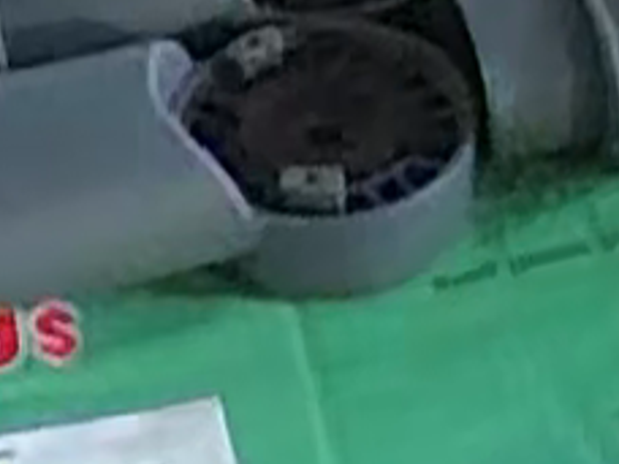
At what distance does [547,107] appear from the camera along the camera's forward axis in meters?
0.447

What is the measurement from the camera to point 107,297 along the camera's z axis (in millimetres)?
426

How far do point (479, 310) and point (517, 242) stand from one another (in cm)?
1.8

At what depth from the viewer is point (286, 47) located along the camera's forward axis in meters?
0.458

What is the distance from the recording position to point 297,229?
0.424 m

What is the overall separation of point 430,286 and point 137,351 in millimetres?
65

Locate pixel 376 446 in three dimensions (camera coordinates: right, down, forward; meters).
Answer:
(0.013, 0.043, 0.408)

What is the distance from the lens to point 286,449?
40.9 centimetres

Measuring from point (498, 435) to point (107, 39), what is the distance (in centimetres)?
12.7

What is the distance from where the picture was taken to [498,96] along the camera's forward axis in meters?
0.449

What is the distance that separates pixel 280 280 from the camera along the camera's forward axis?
431mm

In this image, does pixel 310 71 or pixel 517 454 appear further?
pixel 310 71

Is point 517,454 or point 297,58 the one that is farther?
point 297,58

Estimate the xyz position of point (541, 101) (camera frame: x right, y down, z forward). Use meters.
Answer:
(0.051, -0.029, 0.447)

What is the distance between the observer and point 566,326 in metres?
0.425

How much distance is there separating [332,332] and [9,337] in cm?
6.8

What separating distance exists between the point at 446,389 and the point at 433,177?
46 mm

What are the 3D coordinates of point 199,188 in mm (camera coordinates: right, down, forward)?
(-23, -9, 415)

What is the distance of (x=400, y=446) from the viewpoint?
407 mm

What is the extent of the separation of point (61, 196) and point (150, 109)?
0.028 metres
